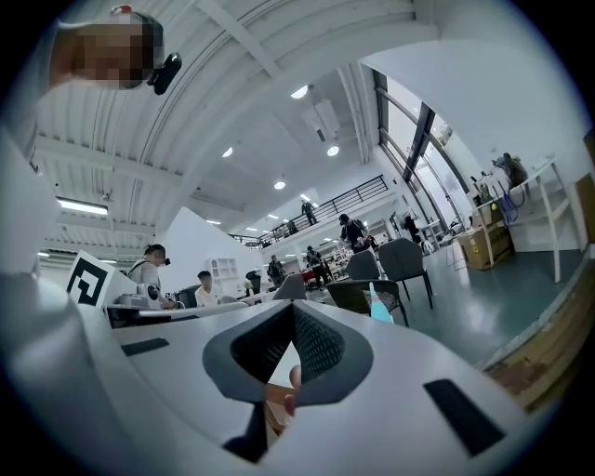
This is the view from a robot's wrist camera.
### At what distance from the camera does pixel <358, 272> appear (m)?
Around 1.69 m.

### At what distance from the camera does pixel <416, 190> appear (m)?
Around 3.64 m.

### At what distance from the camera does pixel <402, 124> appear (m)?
Around 2.57 m.

